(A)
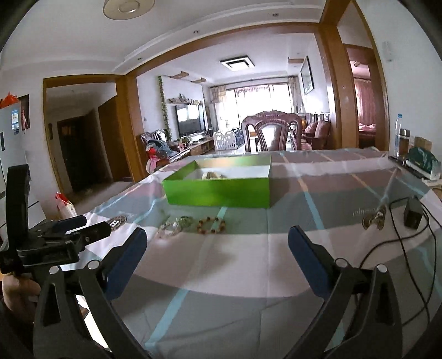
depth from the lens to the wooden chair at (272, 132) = 113cm
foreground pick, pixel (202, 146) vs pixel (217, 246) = pixel (217, 246)
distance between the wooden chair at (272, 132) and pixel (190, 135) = 393cm
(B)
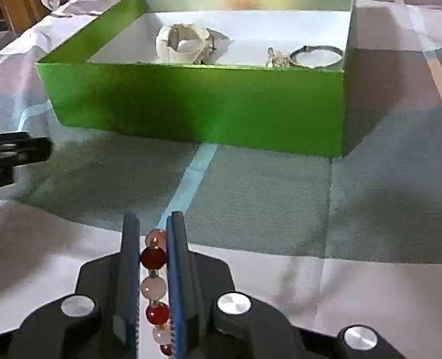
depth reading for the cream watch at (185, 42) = 44cm
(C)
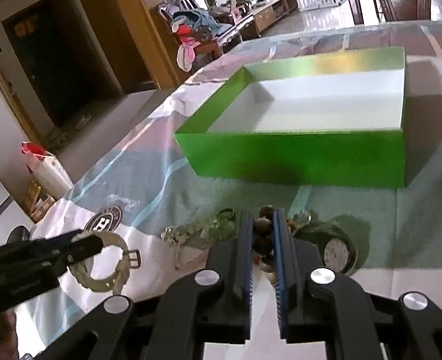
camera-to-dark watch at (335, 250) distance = 23cm
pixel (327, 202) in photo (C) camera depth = 29cm
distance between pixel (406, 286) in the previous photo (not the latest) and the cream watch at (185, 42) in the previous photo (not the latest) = 34cm
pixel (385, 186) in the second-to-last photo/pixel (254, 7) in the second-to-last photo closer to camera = pixel (385, 186) in the second-to-last photo
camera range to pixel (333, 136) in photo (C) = 26cm
